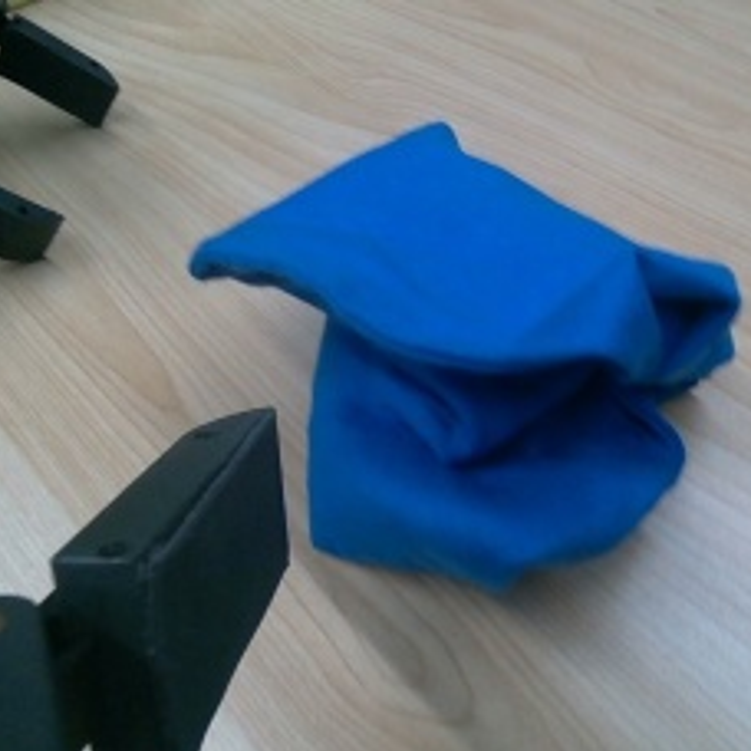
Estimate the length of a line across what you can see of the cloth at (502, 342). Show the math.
Actual size ≈ 10.0 cm
Edges: (310, 429), (689, 259)
Size in the image = sqrt((689 - 310)^2 + (429 - 259)^2) = 415 px
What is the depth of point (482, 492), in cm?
15.1
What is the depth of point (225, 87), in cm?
30.9
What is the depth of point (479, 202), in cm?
18.6
